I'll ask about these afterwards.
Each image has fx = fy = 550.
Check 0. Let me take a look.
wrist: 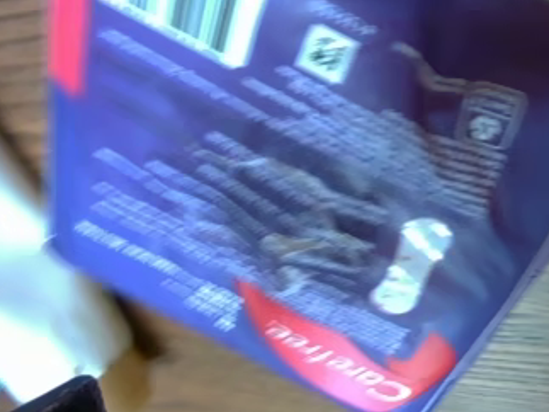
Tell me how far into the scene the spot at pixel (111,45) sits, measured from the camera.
~12.8 centimetres.

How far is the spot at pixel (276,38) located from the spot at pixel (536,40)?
~5.0 centimetres.

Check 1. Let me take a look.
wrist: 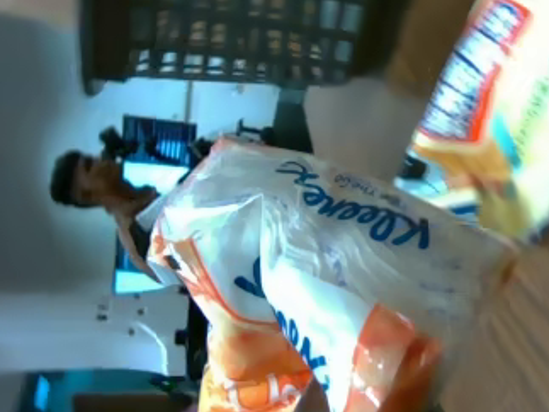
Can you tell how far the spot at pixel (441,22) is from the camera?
~43.2 centimetres.

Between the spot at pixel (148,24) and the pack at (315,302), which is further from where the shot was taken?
The spot at pixel (148,24).

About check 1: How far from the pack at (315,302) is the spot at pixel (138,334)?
~44.8 centimetres.

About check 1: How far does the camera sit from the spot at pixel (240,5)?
~48.8 centimetres.

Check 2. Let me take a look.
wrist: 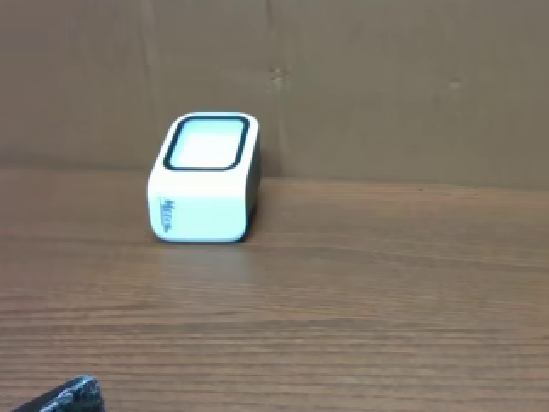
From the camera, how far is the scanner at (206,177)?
~51.5 centimetres.

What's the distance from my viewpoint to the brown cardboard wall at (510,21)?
~52.4 centimetres.

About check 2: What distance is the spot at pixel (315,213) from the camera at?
~57.0 centimetres.

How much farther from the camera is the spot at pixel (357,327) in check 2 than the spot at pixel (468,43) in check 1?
14.2 centimetres.

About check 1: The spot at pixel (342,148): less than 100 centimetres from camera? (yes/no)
Yes.

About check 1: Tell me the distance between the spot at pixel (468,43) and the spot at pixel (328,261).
~22.6 centimetres.

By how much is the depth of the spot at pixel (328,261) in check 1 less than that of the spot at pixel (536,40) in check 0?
2.7 centimetres.

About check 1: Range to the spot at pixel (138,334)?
~48.8 centimetres.

